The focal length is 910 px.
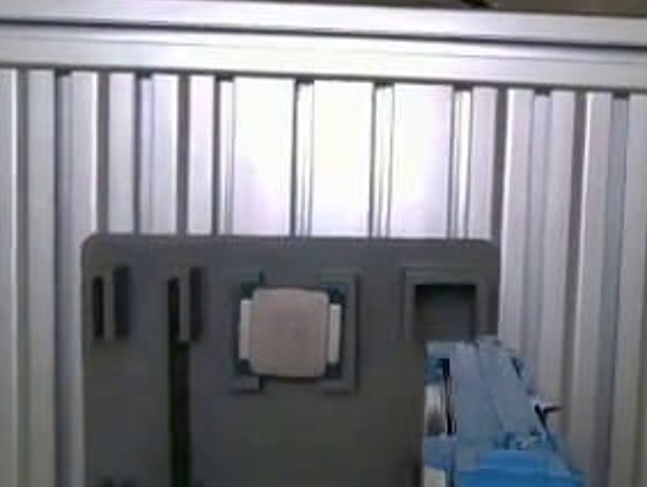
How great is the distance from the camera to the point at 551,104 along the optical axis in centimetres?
44.8

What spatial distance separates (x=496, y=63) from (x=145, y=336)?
220 millimetres

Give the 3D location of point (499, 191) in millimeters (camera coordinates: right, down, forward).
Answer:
(89, -26, 452)

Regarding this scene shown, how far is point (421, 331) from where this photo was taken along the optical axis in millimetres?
449

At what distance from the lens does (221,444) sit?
460mm

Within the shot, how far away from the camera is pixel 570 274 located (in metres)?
0.452

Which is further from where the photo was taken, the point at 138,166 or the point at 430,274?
the point at 138,166

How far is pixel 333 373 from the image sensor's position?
445 millimetres

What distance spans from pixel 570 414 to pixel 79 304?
0.837 ft

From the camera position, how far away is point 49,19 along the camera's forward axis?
0.466 meters

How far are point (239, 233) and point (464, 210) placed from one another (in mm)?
113

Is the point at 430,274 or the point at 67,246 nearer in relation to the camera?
the point at 430,274

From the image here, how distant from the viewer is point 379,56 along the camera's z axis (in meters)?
0.453

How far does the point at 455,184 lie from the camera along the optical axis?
453 mm

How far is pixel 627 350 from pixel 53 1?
1.094ft

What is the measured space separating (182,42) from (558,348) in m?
0.242

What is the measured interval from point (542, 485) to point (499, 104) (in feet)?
1.133

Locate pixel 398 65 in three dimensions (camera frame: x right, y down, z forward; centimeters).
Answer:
(3.8, -8.7, 45.3)

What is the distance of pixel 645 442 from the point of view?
45.2 cm

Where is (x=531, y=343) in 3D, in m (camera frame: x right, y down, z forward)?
(0.106, 0.051, 0.454)
